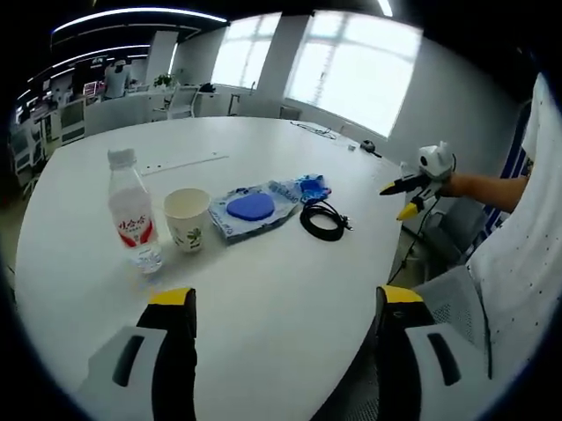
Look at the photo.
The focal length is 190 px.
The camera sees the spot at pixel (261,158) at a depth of 627 millimetres.
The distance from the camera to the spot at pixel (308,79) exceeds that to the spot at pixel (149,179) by 1899 millimetres.
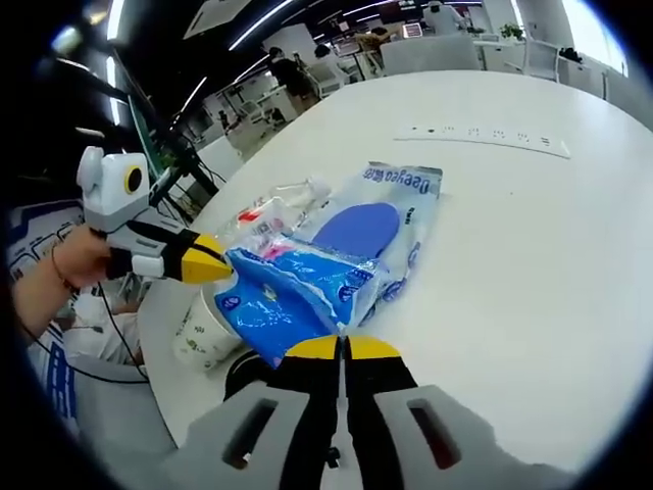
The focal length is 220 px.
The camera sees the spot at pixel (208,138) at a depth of 2278 millimetres.
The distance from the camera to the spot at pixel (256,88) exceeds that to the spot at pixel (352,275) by 3829 millimetres.
